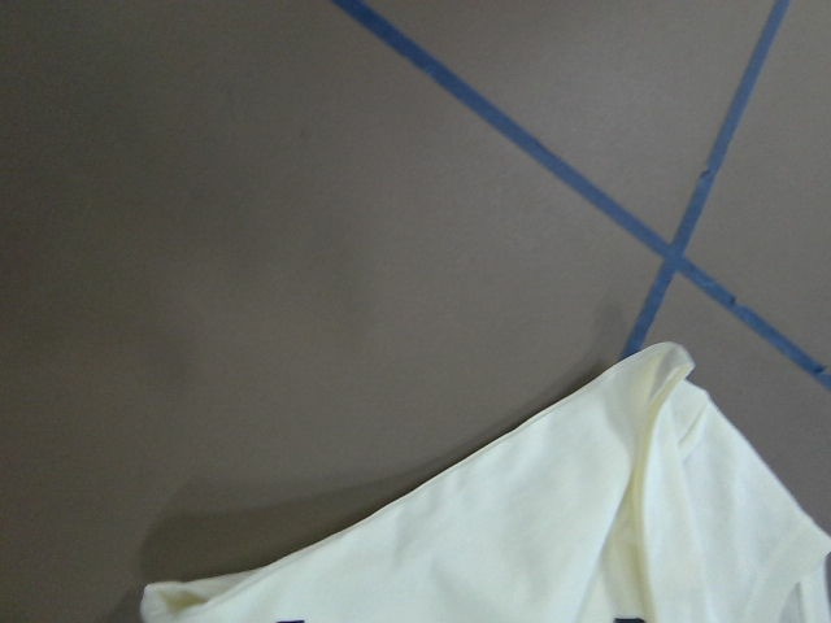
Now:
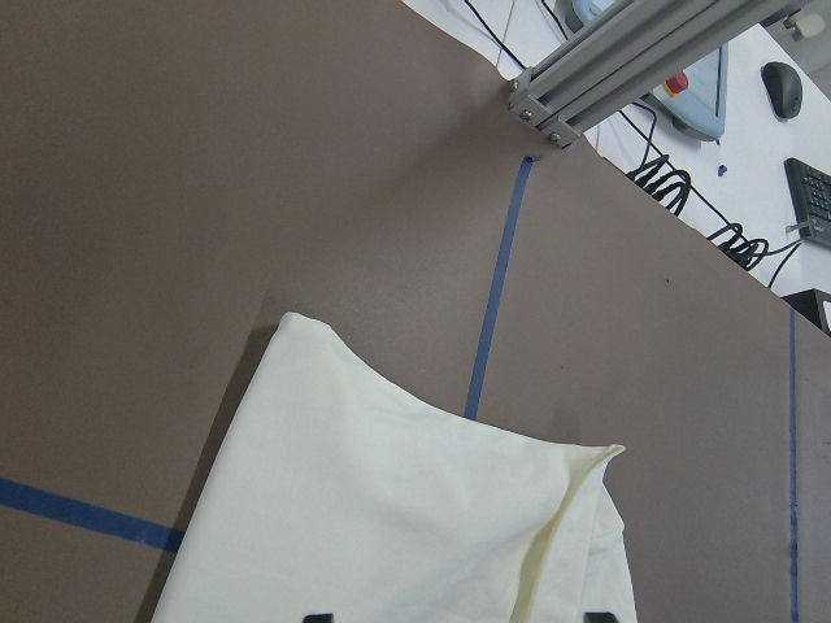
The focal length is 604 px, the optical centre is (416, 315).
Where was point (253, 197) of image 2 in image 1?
out of view
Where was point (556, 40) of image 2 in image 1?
out of view
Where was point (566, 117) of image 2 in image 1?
out of view
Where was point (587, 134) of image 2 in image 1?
out of view
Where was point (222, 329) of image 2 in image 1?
out of view
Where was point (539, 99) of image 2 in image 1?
out of view
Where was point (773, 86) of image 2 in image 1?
out of view
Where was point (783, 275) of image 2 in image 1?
out of view
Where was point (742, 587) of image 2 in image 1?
out of view
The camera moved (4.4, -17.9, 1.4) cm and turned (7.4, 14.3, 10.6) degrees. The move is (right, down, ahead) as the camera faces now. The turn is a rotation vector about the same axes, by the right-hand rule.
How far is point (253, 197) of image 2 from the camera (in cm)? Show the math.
In image 1: out of view, so can't triangulate
Depth by eye ≈ 35.3 cm
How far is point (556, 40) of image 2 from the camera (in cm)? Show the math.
In image 1: out of view, so can't triangulate
Depth by eye ≈ 74.2 cm
